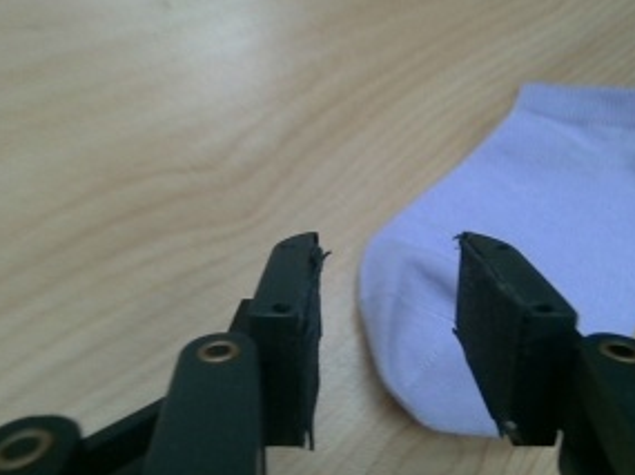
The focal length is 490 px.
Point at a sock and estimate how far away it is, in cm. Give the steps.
Position in the image: (596, 183)
Edge pixels: (466, 159), (633, 326)
Apparent span = sqrt((633 - 466)^2 + (326 - 159)^2) = 236 px
Real span ≈ 8.1 cm
Depth = focal length * real span / apparent span = 490 * 8.1 / 236 = 16.8 cm
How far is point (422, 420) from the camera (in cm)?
12.9
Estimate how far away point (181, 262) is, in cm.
15.2
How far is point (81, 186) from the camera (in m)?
0.163
